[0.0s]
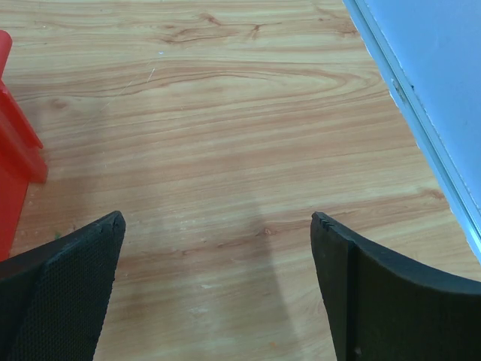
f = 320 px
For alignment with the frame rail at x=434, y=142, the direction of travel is right.
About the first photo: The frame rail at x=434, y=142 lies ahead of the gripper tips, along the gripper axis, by 156 millimeters.
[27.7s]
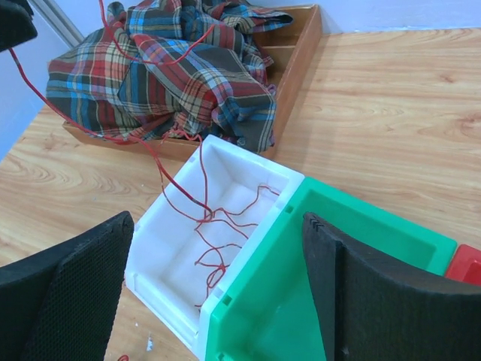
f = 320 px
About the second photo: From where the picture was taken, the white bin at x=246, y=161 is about 319 millimeters away.
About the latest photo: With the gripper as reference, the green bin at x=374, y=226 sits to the right.
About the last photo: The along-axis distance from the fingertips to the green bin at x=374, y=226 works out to 54 millimeters.
